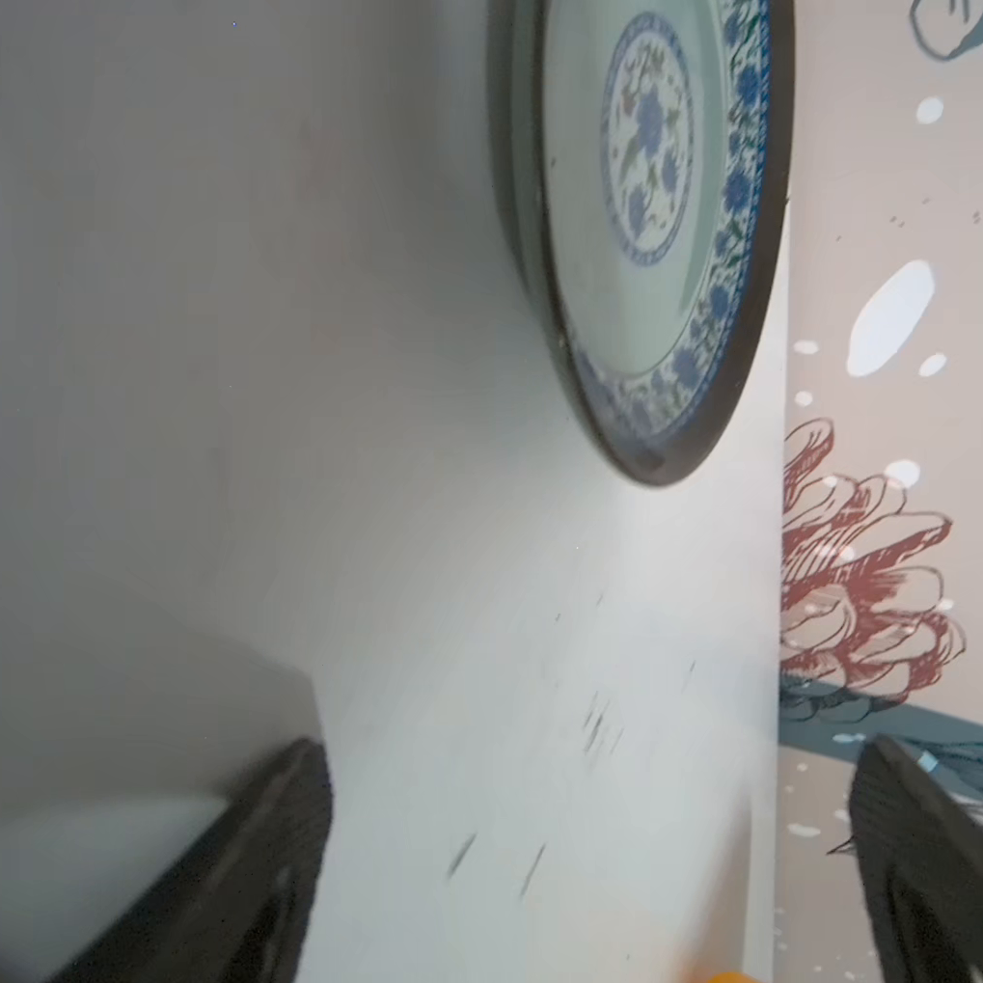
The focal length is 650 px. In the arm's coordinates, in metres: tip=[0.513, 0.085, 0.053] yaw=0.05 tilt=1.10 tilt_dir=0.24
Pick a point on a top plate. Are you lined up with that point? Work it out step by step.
Top plate: at (656, 101)
Where the gripper would land if it went straight down: (401, 682)
Error right in the image ~ 0.094 m
Error up in the image ~ 0.093 m
Image right, in the arm's axes = (cos(yaw), sin(yaw)) = (cos(0.05), sin(0.05)) = (0.999, 0.050)
Image up, in the arm's axes = (-sin(yaw), cos(yaw)) = (-0.050, 0.999)
Move = error right * image right + error up * image up = 0.094 * (0.999, 0.050) + 0.093 * (-0.050, 0.999) = (0.089, 0.098) m
Target = tip + move = (0.513, 0.085) + (0.089, 0.098) = (0.602, 0.183) m
Length of the move = sqrt(0.089**2 + 0.098**2) = 0.132 m
Lined up (within 0.02 m)? 0.132 >= 0.02, so no
